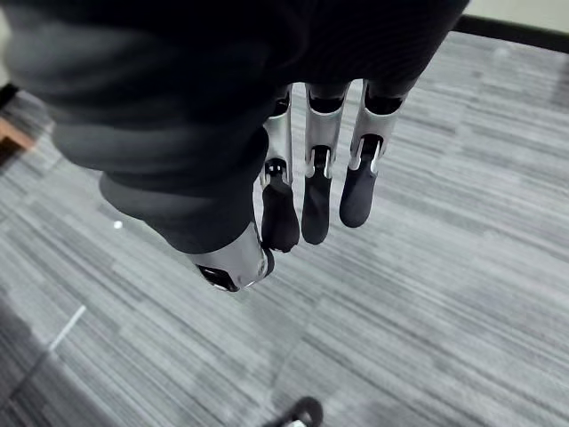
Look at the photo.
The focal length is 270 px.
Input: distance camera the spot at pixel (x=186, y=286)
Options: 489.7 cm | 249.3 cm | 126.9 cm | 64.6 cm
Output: 64.6 cm
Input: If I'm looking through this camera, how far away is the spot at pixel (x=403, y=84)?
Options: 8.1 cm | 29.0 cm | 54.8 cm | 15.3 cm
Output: 8.1 cm
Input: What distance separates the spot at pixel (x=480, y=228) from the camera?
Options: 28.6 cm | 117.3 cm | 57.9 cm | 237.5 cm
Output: 57.9 cm
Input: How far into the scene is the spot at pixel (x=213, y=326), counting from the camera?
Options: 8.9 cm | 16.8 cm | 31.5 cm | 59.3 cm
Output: 59.3 cm
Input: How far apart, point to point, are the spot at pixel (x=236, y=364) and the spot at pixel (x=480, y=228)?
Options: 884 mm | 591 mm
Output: 591 mm
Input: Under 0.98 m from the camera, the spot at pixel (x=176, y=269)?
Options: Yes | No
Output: Yes
